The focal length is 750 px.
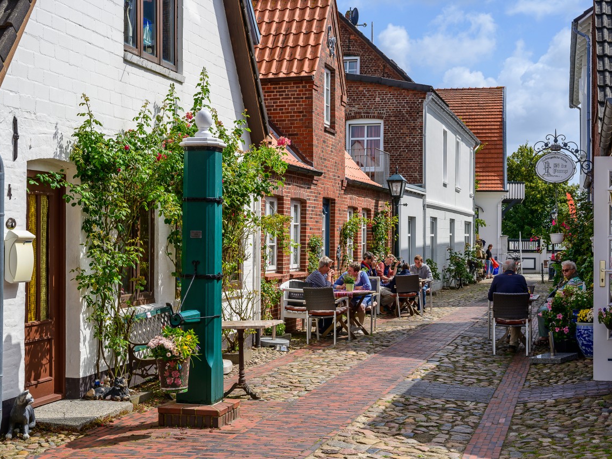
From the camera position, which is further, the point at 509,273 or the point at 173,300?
the point at 509,273

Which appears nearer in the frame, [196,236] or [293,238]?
[196,236]

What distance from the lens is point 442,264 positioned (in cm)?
2740

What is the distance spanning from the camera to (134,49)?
9.18 m

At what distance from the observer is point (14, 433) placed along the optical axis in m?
6.71

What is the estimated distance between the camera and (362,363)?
10.9m

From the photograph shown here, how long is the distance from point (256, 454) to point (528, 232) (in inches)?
1617

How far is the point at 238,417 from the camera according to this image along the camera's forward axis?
755 cm

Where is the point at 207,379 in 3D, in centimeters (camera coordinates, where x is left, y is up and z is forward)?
(95, -144, 723)

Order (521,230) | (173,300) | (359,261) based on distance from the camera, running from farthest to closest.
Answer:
1. (521,230)
2. (359,261)
3. (173,300)

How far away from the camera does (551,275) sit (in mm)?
31628

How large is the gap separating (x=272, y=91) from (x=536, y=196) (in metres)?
32.5

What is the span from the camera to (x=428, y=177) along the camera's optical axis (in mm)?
24741

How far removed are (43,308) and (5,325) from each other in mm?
959

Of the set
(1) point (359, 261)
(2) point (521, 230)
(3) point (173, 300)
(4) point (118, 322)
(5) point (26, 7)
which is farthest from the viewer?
(2) point (521, 230)

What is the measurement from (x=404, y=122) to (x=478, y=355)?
13121 mm

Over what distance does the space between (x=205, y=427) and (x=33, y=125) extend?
3271 mm

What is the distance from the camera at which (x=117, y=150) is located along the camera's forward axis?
7.95 meters

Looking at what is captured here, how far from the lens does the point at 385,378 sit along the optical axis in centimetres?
981

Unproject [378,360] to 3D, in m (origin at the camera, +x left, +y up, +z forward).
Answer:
(-1.09, -1.96, 11.28)

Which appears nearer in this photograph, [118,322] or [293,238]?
[118,322]

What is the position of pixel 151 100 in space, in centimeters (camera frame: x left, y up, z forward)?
(195, 162, 949)

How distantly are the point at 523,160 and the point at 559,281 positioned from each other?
1387 inches
